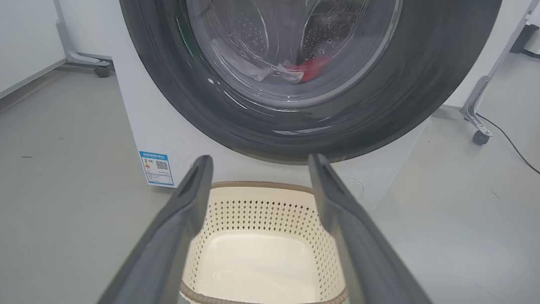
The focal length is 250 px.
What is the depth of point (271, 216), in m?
0.477
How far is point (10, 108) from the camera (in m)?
0.678
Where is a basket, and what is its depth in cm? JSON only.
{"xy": [262, 213], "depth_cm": 47.3}
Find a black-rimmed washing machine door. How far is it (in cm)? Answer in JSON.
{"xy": [437, 68], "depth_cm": 28.2}
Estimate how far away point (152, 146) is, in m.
0.459
